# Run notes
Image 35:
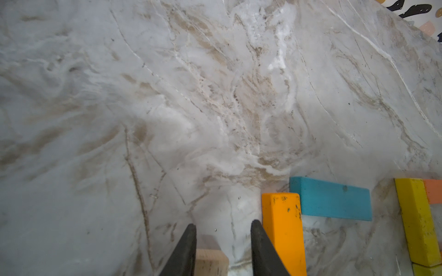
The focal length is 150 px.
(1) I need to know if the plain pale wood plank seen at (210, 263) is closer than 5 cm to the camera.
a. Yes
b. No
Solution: b
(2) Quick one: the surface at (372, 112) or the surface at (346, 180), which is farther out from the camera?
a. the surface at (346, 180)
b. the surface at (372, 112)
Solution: b
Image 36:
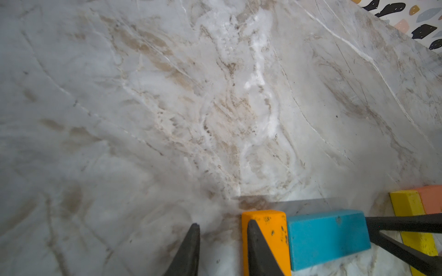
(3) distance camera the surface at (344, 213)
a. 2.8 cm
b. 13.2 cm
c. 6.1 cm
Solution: b
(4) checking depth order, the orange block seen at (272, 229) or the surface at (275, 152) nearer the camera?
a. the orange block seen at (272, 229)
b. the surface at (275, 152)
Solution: a
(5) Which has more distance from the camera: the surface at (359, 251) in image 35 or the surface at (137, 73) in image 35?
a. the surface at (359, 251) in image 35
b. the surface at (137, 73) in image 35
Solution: a
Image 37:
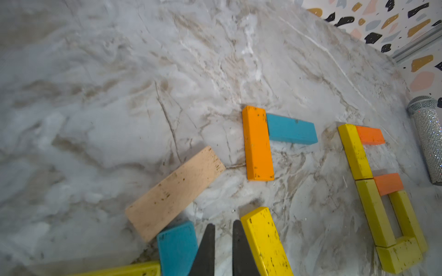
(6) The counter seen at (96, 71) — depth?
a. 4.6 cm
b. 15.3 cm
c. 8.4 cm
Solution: b
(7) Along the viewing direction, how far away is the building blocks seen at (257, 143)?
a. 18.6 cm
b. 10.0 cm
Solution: a
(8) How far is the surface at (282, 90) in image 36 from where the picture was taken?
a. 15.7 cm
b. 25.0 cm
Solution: a
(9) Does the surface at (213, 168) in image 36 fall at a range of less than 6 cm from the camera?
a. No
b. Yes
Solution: a
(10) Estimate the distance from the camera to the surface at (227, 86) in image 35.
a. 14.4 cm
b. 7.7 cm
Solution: a
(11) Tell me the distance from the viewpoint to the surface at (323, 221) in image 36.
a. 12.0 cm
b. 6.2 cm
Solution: a
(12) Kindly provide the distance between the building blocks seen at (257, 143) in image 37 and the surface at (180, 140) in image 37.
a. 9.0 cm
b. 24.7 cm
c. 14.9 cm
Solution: a
